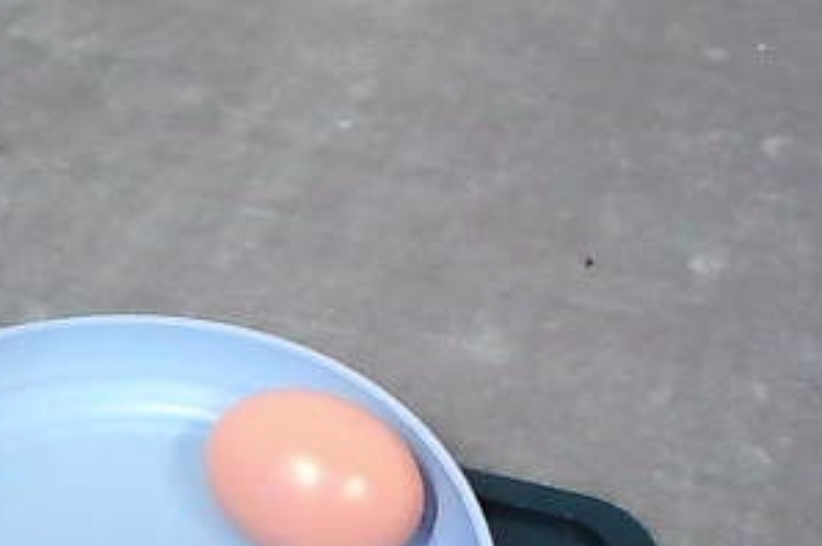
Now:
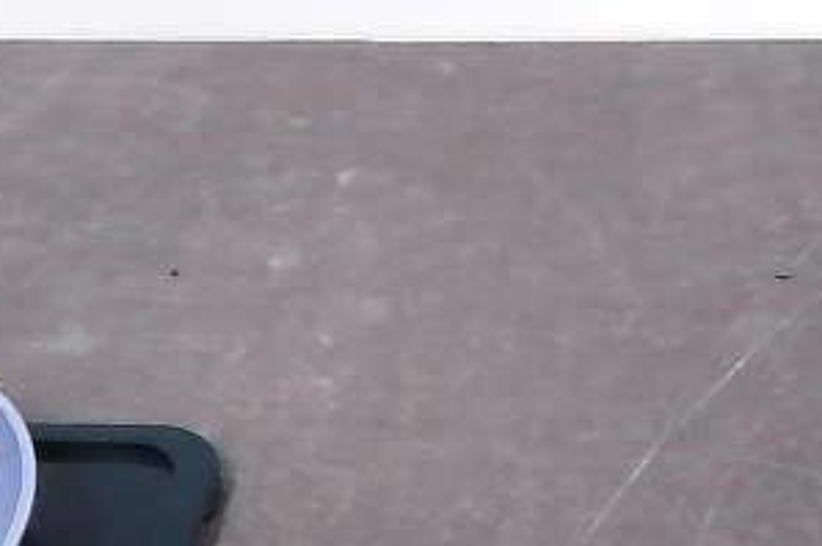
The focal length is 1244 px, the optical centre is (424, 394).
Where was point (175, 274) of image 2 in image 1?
[590, 264]
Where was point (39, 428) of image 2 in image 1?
[469, 474]
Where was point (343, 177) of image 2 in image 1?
[771, 147]
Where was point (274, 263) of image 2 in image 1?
[697, 266]
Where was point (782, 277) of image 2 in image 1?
out of view
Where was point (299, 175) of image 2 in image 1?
[720, 135]
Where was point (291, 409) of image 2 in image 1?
[726, 487]
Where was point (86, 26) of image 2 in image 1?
out of view
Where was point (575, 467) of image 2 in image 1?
out of view
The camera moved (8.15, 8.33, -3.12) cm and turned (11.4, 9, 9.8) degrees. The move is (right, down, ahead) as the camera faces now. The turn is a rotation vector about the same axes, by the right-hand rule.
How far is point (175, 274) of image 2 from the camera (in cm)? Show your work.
Same point in image 1: (590, 264)
Lens distortion: small
With the camera's turn undone = (590, 264) rotated by (-11.4, -9, -9.8) degrees = (391, 502)
Parallax in y = 502 - 274 = 228 px
Pixels from centre = 502 - 394 = 108 px
Depth = (focal length * move down - pixels from centre * move ahead) / parallax = (1244 * 8.33 - 108 * (-3.12)) / 228 = (10362.52 - (-336.96)) / 228 = 10699.48 / 228 = 46.9 cm
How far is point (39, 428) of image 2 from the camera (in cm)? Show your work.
Same point in image 1: (469, 474)
Lens distortion: small
With the camera's turn undone = (469, 474) rotated by (-11.4, -9, -9.8) degrees = (307, 737)
Parallax in y = 737 - 428 = 309 px
Pixels from centre = 737 - 394 = 343 px
Depth = (focal length * move down - pixels from centre * move ahead) / parallax = (1244 * 8.33 - 343 * (-3.12)) / 309 = (10362.52 - (-1070.16)) / 309 = 11432.68 / 309 = 37.0 cm
